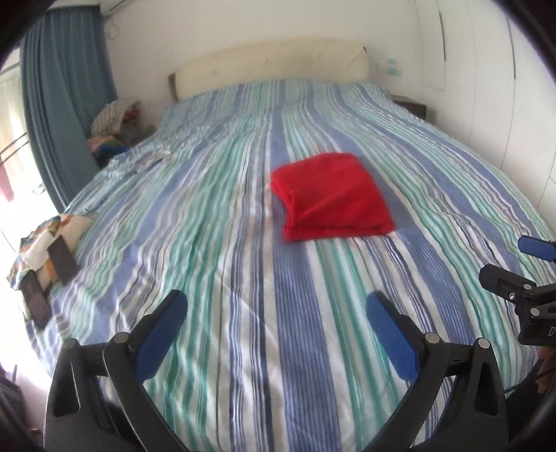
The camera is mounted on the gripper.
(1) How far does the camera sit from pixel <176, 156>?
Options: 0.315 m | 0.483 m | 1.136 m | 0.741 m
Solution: 0.741 m
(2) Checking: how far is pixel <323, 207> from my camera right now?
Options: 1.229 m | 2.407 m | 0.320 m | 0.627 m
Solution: 0.320 m
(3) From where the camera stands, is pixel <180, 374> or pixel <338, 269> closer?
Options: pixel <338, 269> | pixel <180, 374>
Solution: pixel <180, 374>
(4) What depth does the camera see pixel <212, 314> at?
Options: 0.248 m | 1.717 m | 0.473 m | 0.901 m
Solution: 0.248 m
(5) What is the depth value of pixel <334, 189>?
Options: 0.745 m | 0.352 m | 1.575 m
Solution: 0.352 m
